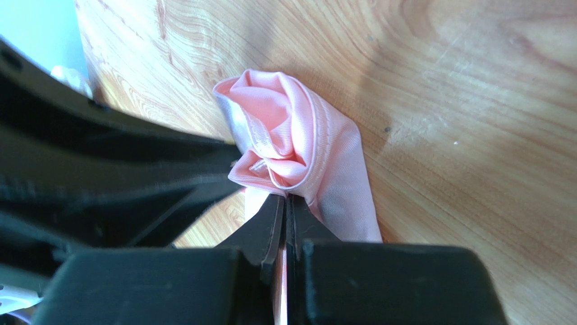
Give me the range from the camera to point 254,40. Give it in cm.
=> 15.8 cm from the camera.
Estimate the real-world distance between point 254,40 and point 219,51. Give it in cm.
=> Best guess: 3.7 cm.
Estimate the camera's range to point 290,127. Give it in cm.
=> About 12.0 cm.
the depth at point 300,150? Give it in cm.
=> 11.5 cm.
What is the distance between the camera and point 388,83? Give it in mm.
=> It's roughly 108 mm from the lens.
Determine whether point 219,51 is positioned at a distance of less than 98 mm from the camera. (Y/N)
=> N
